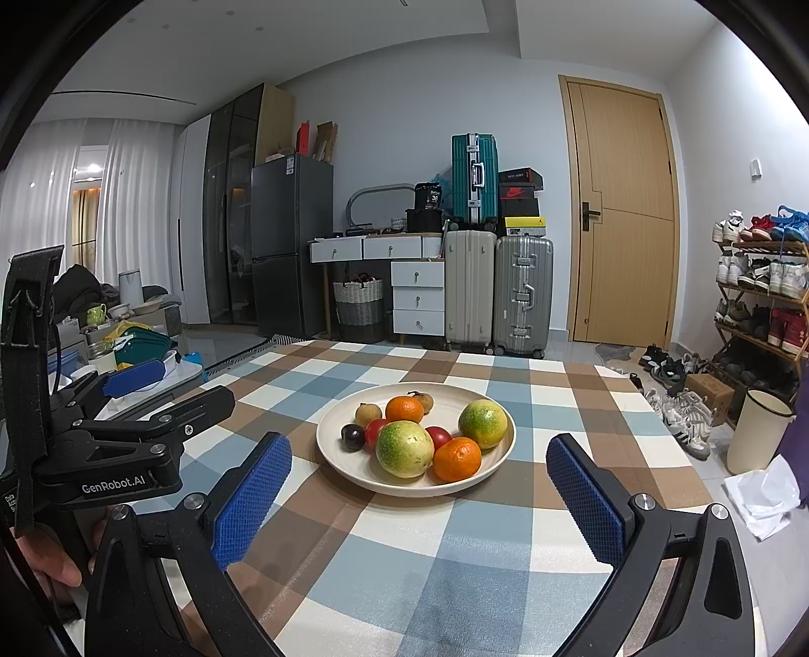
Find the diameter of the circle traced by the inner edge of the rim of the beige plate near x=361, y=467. about 186 mm
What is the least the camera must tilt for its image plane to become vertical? about 14 deg
